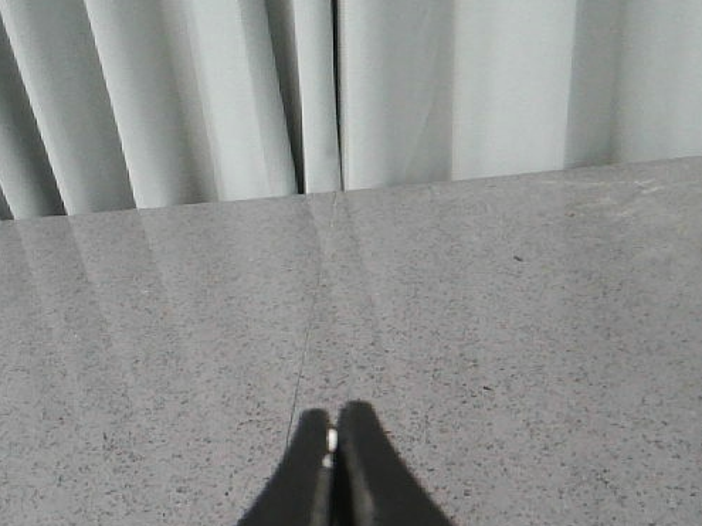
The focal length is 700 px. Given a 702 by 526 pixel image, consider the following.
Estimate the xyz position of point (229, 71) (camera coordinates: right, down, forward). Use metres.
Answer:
(-0.125, -0.196, 0.714)

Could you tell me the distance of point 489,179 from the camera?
0.75 m

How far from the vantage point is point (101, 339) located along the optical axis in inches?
21.70

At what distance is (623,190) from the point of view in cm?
67.7

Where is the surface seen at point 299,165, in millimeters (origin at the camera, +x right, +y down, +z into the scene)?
(-57, -109, 778)

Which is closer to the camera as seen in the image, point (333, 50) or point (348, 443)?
point (348, 443)

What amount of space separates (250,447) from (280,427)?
0.02 meters

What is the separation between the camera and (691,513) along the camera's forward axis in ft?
1.12

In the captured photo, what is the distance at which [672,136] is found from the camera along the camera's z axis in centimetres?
73.2

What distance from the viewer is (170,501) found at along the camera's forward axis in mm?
388

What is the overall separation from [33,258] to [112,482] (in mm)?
377

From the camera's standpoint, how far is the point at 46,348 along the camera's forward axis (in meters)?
0.55

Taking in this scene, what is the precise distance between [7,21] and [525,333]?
59.7 centimetres

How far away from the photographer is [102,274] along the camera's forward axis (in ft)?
2.15

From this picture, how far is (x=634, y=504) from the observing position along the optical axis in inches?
13.85

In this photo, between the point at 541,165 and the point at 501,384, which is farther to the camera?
the point at 541,165

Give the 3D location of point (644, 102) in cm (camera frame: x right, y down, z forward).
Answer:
(29.6, -16.2, 72.0)

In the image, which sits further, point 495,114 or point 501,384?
point 495,114

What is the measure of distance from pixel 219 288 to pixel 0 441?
210mm

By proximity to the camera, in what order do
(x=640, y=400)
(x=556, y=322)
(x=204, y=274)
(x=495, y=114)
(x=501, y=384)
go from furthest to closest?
(x=495, y=114) → (x=204, y=274) → (x=556, y=322) → (x=501, y=384) → (x=640, y=400)

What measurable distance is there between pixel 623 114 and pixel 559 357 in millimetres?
372

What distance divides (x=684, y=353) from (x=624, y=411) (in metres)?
0.07

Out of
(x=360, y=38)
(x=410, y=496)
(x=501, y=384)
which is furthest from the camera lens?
(x=360, y=38)
